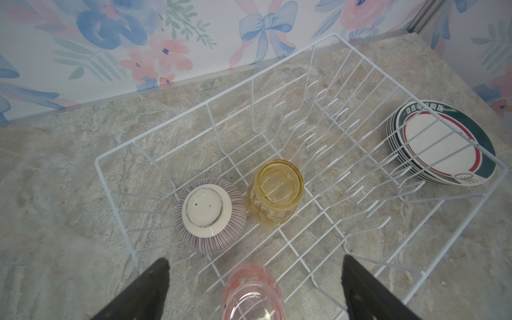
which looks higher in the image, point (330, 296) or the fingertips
In the image, the fingertips appear higher than point (330, 296).
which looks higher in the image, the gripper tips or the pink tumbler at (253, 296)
The gripper tips are higher in the image.
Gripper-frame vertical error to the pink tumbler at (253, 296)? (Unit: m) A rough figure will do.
The gripper's vertical error to the pink tumbler at (253, 296), expressed in its own frame, is 0.10 m down.
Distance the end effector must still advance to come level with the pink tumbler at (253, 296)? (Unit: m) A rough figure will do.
In the pointing direction, the distance still to close between the jaws and the pink tumbler at (253, 296) is 0.04 m.
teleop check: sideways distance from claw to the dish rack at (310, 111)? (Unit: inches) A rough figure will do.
The left/right displacement of the dish rack at (310, 111) relative to the tool tip is 5 in to the right.
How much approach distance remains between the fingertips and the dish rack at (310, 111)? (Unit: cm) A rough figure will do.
Only counting the approach direction, the dish rack at (310, 111) is forward of the fingertip plane by 35 cm.
